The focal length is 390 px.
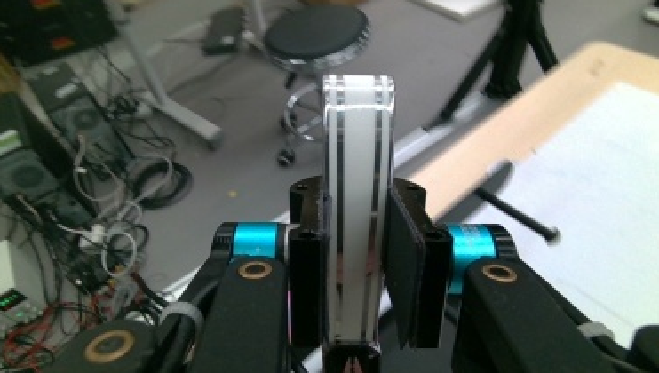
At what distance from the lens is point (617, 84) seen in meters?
0.540

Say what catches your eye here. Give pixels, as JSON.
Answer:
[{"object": "clear strip", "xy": [354, 237]}]

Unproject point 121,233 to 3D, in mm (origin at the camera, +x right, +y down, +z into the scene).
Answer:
(-692, 157, 1246)

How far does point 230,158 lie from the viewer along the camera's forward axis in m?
1.457

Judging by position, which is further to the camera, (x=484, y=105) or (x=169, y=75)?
(x=169, y=75)

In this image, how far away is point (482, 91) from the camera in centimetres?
151.6

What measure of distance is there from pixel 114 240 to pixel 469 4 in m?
1.841

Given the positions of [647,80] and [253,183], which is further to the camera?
[253,183]

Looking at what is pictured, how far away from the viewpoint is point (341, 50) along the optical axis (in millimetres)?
1052

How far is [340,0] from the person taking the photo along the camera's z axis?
206.2 centimetres

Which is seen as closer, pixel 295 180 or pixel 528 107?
pixel 528 107

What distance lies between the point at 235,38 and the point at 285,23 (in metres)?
0.924

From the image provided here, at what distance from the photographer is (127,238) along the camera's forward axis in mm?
1245

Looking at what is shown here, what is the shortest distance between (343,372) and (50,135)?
1.648 m

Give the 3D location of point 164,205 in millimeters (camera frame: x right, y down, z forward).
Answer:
(-587, 67, 1338)

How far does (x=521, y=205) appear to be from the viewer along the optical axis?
0.428 meters

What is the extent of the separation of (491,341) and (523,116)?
554 mm

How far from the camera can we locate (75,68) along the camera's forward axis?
1999mm
